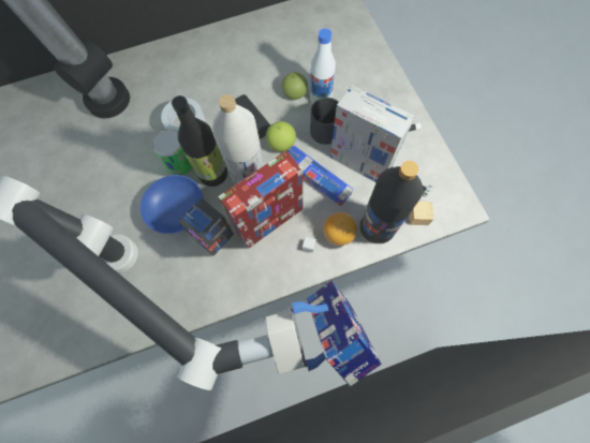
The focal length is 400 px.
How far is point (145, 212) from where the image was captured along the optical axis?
96.3 cm

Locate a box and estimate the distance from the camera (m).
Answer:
(342,335), 0.678 m

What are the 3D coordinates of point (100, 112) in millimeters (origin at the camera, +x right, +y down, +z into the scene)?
(-524, -294, 1057)

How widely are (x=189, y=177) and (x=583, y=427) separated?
5.797 feet

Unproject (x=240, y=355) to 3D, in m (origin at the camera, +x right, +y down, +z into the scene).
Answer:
(-0.099, 0.244, 0.727)

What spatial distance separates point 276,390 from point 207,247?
1004 millimetres

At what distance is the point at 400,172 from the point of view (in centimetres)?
68.0

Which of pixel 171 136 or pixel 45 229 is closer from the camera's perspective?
pixel 45 229

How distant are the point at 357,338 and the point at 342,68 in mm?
790

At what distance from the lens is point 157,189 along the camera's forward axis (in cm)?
99.0

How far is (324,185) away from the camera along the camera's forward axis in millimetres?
966

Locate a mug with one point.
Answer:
(323,115)

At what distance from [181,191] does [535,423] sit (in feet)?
5.321

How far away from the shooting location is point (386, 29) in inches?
89.27

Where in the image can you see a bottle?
(237, 138)

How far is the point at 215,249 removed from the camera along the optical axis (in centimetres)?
92.8

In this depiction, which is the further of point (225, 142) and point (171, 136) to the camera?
point (171, 136)

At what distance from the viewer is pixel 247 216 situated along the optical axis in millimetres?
786

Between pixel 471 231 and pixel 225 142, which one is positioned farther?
pixel 471 231

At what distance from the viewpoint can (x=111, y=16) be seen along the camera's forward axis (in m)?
1.059
